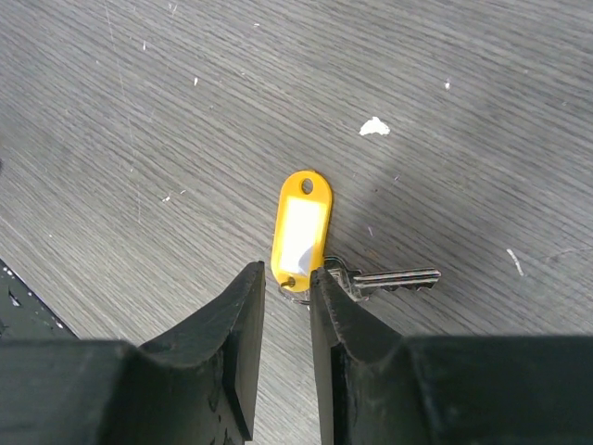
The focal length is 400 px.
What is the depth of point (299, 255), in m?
0.15
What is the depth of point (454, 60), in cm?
12.7
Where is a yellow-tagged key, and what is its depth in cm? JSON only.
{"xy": [305, 197], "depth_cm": 15.0}
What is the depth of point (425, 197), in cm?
13.8
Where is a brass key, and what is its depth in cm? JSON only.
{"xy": [359, 283], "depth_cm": 15.2}
